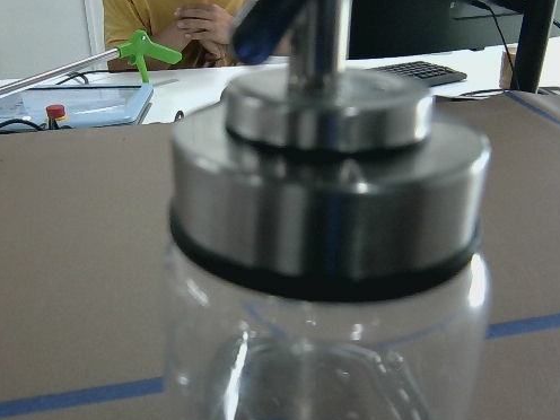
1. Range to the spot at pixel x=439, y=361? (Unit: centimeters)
27.9
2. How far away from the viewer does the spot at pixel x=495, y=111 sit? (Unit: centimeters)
66.2
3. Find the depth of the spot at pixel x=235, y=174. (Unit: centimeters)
27.8
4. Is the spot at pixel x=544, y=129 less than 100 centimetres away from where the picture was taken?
Yep.
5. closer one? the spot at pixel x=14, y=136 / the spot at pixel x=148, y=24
spot at pixel x=14, y=136
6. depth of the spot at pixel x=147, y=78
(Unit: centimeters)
109.9
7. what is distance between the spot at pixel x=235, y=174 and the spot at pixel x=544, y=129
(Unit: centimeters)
46.8
